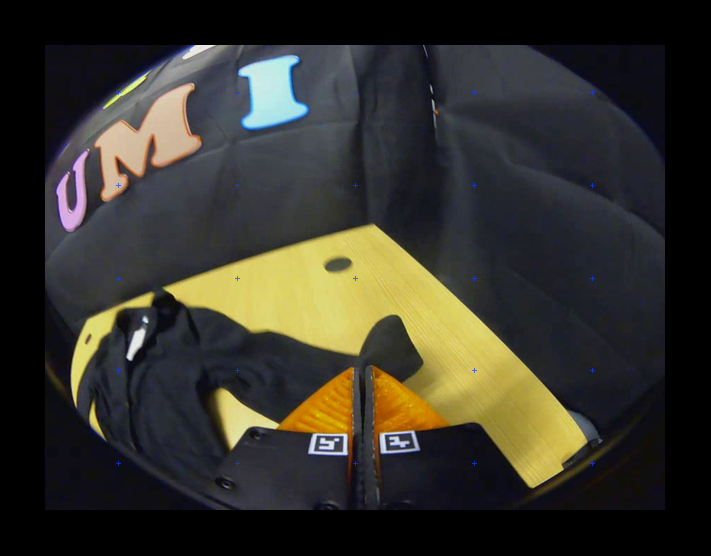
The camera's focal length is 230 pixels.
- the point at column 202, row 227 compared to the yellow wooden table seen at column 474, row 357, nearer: The yellow wooden table seen at column 474, row 357
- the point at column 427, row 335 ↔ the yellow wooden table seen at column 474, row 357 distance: 6.0 cm
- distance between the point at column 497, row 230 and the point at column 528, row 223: 9.4 cm
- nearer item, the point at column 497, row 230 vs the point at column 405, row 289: The point at column 405, row 289
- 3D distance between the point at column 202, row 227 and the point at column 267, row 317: 34.5 cm
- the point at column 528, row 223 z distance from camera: 42.7 cm
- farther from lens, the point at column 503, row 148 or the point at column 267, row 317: The point at column 503, row 148
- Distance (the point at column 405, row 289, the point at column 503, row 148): 49.1 cm
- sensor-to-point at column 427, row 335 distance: 24.2 cm
